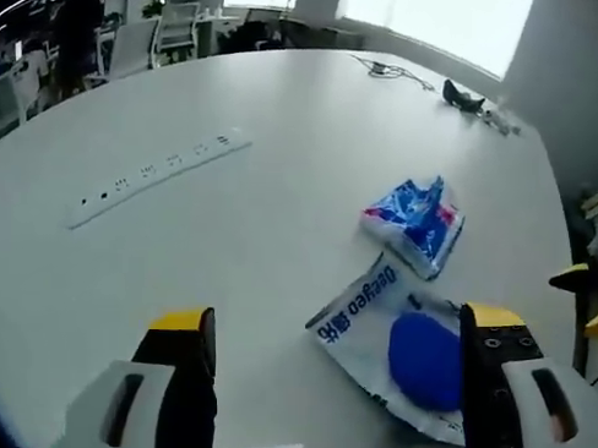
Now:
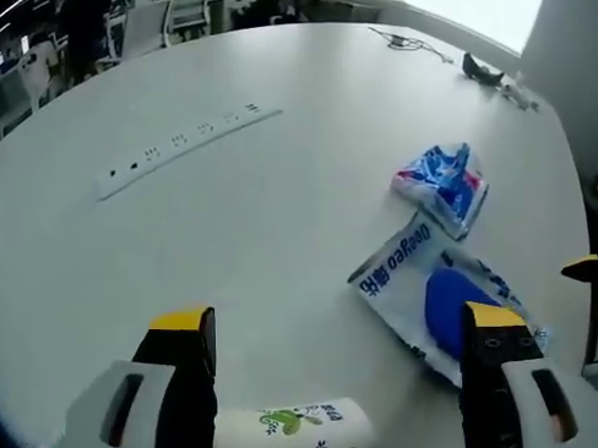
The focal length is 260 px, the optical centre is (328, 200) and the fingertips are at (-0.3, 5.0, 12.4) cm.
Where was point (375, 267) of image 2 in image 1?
[335, 313]
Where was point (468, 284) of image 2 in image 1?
[437, 327]
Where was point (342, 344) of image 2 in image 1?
[297, 391]
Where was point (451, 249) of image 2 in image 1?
[419, 291]
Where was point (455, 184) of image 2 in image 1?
[427, 220]
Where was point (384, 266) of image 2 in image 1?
[344, 312]
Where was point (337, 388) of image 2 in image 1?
[289, 435]
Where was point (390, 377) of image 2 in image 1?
[345, 427]
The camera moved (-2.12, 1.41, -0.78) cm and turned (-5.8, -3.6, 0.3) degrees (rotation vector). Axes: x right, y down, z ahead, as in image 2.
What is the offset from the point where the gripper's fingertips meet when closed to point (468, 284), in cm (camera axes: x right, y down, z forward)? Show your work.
In image 1: (437, 327)
Lens distortion: too large to triangulate
Depth by eye ≈ 21.0 cm
Right of the camera ≈ 13.2 cm
Down from the camera ≈ 8.0 cm
From the fingertips = (right, down, depth) - fingertips = (13.2, 8.0, 21.0) - (-0.3, 5.0, 12.4) = (13.5, 3.0, 8.6) cm
Between the fingers? no
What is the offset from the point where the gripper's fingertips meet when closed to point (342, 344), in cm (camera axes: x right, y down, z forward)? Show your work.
In image 1: (297, 391)
Lens distortion: too large to triangulate
Depth by eye ≈ 17.6 cm
Right of the camera ≈ 1.1 cm
Down from the camera ≈ 11.0 cm
From the fingertips = (right, down, depth) - fingertips = (1.1, 11.0, 17.6) - (-0.3, 5.0, 12.4) = (1.4, 6.0, 5.2) cm
Between the fingers? no
